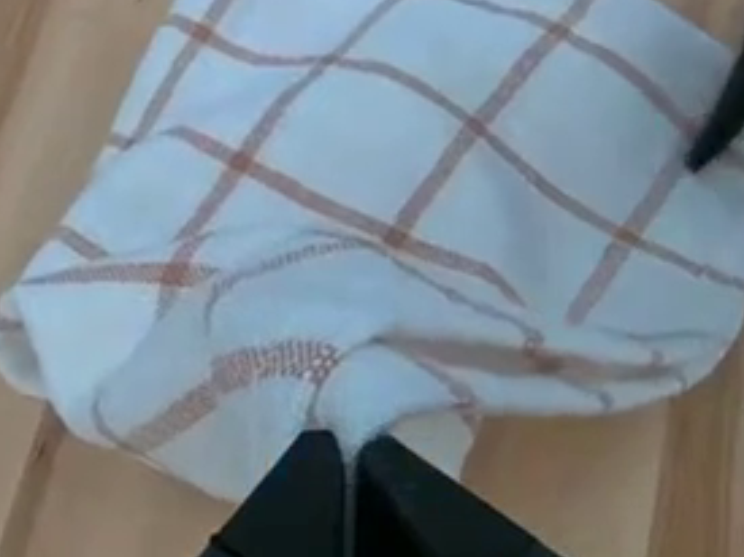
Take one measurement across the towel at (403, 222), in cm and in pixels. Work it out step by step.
True size ≈ 23.2 cm
Endpoints: (136, 75), (693, 382)
Size in the image = √((693 - 136)² + (382 - 75)²) = 636 px
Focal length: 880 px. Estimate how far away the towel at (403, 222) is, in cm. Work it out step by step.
Depth = focal length · true size / size in the image = 880 · 23.2 / 636 = 32.1 cm
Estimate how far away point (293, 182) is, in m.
0.30
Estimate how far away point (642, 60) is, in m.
0.32
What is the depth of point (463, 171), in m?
0.30
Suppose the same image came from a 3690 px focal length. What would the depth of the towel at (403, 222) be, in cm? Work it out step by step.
Depth = focal length · true size / size in the image = 3690 · 23.2 / 636 = 134.6 cm
